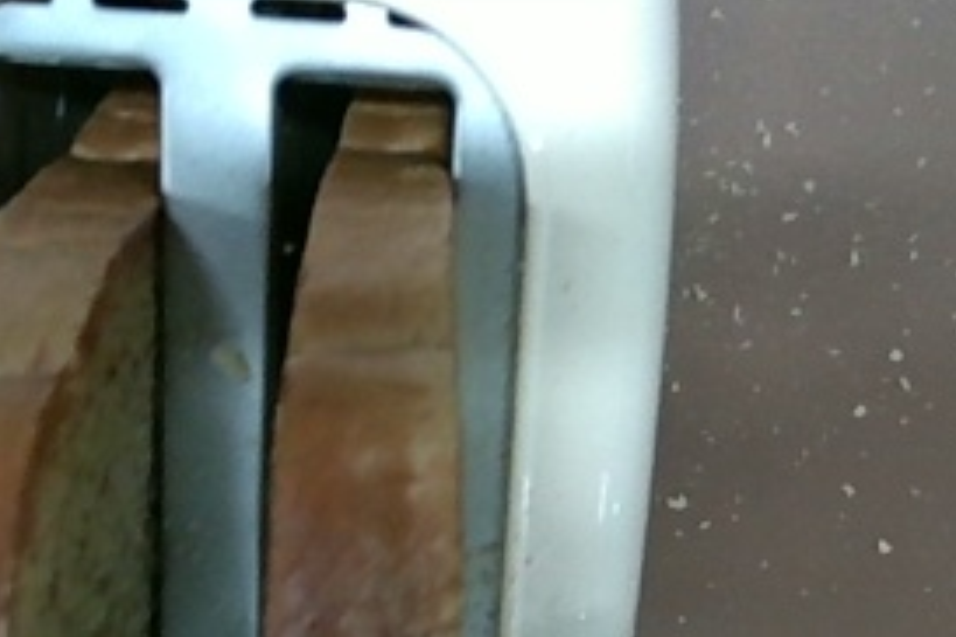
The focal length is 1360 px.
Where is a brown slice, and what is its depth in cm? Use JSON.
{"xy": [362, 547], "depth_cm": 12.6}
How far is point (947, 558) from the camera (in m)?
0.371
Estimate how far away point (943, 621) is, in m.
0.375
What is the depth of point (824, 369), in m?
0.360
